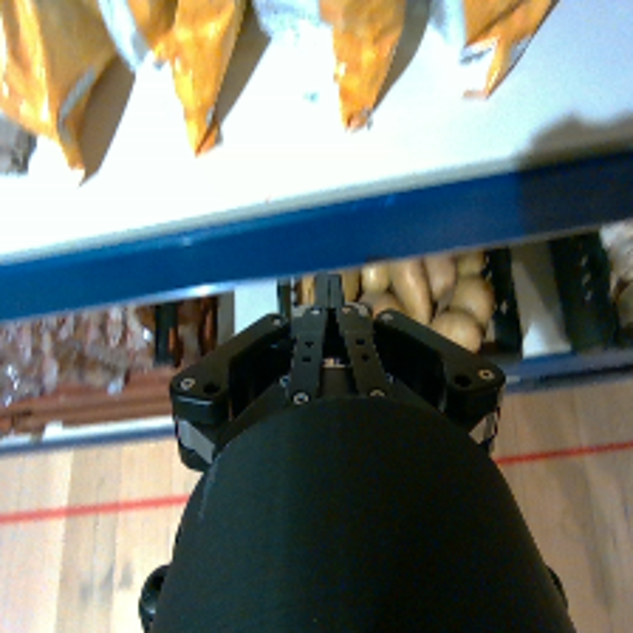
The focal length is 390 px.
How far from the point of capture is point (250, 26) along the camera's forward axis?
0.243 meters

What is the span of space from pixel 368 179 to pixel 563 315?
59.7cm

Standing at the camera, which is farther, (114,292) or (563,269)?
(563,269)

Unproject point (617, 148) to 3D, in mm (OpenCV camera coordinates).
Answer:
(163, -66, 204)

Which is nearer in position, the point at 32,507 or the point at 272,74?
the point at 272,74

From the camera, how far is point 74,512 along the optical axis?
1.093 m

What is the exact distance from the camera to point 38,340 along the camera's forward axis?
2.045 ft

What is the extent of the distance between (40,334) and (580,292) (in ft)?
2.808

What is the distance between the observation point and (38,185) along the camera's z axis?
241 millimetres

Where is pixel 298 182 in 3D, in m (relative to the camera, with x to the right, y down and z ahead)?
(-0.008, -0.056, 0.219)

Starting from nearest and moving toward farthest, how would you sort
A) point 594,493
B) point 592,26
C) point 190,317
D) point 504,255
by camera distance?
point 592,26
point 504,255
point 190,317
point 594,493

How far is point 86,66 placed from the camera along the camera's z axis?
226 millimetres

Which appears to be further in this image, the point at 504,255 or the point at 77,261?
the point at 504,255

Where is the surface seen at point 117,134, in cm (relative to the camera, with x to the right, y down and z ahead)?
(-12.3, -8.5, 24.2)

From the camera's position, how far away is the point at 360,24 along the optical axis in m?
0.189

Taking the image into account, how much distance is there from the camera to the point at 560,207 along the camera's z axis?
0.708 feet

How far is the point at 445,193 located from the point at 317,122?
0.079m

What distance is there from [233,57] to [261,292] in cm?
50.4

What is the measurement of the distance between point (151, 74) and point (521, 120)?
209 millimetres

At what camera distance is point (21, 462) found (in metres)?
1.145

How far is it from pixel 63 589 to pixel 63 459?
26.4 centimetres

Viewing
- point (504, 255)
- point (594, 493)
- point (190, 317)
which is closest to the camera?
point (504, 255)

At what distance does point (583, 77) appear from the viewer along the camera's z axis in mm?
210
